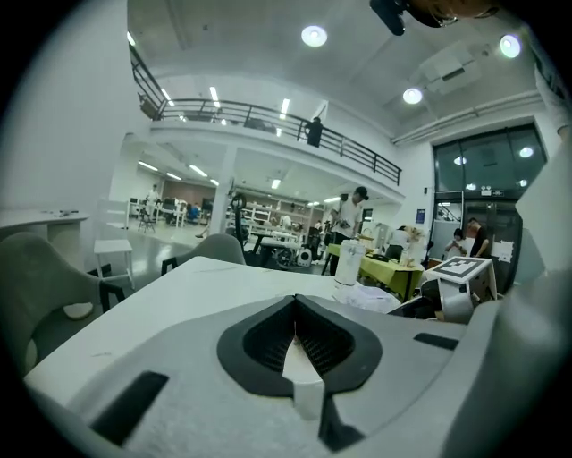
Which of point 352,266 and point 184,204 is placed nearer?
point 352,266

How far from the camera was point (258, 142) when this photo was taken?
8.422 ft

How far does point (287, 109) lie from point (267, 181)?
3.092 meters

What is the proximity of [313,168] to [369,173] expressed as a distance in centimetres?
163.7

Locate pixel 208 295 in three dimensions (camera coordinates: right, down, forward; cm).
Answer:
(-19.0, 15.5, 27.0)

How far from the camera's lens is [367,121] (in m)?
3.355

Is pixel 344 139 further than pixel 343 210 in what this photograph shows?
Yes

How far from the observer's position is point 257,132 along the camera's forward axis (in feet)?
8.044

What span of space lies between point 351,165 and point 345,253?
3439 mm

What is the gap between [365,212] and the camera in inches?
217.64

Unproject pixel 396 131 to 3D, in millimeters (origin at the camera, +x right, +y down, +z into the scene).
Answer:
(3950, -3639, 3598)

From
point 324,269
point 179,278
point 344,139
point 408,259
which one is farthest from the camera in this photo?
point 344,139

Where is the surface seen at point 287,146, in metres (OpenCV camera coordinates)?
(-0.063, -1.816, 2.677)

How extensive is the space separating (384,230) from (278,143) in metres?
4.374

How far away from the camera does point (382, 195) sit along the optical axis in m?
3.678

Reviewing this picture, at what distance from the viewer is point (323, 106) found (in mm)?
3440

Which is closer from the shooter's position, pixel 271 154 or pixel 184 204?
pixel 271 154

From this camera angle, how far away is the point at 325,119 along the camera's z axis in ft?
10.360

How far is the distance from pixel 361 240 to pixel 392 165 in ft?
12.956

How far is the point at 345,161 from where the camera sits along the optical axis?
304.0 cm

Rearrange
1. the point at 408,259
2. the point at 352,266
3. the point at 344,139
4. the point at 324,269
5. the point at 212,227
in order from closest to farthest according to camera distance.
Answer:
1. the point at 352,266
2. the point at 408,259
3. the point at 324,269
4. the point at 212,227
5. the point at 344,139

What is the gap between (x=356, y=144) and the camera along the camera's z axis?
3335 millimetres

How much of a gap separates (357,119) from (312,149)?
2476 millimetres
